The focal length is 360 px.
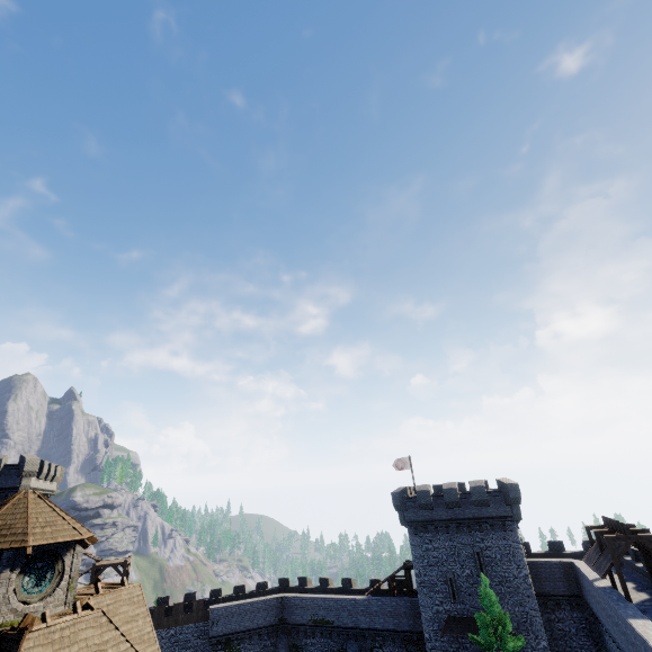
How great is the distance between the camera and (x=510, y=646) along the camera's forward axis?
22.6 meters

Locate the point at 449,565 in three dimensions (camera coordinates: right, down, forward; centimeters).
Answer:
(1151, 2276, 3309)

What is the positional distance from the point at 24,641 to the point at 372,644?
36.1 metres

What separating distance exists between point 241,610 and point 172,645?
24.1 ft

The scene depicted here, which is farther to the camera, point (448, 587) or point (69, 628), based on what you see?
point (448, 587)

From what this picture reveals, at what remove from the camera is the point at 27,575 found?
14478mm

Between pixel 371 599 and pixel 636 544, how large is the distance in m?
25.4

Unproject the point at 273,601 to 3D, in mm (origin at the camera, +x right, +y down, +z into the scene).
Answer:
(-6205, 32367, 40096)

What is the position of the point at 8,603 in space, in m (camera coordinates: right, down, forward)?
(-12.78, 11.26, 13.53)

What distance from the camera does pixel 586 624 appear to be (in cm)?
3026

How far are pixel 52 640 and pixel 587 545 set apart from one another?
43164mm

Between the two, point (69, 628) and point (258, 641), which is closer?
point (69, 628)

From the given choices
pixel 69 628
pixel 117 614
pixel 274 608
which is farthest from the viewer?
pixel 274 608

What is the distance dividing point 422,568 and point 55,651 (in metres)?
30.9

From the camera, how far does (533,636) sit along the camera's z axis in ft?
95.4

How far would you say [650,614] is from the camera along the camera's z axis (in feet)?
69.8

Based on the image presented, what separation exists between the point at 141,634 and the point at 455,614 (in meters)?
27.3

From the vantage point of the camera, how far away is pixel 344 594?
137 feet

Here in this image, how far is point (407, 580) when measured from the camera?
3731 cm

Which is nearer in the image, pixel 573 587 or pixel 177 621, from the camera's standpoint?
pixel 573 587

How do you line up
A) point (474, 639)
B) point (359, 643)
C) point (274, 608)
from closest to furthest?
point (474, 639) → point (359, 643) → point (274, 608)

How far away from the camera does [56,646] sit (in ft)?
41.0

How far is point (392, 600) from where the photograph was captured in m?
36.3
